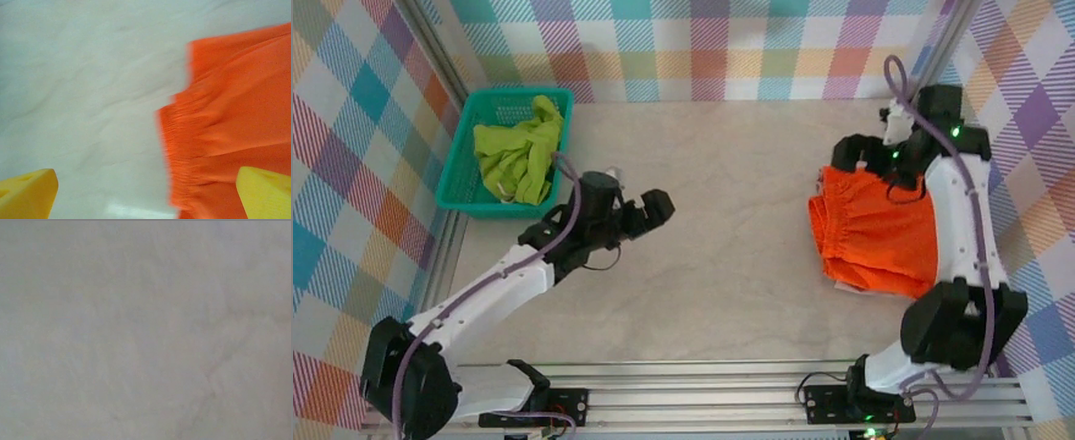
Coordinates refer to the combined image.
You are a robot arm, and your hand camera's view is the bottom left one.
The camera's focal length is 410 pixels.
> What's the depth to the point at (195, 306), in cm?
35.0 cm from the camera.
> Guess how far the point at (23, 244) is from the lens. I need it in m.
Looks like 0.274 m.
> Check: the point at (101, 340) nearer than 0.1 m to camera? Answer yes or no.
no
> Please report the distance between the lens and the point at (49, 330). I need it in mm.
Approximately 274 mm.
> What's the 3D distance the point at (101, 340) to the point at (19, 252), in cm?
About 7.8 cm, straight-line.
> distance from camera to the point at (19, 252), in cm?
It's about 27.2 cm away.
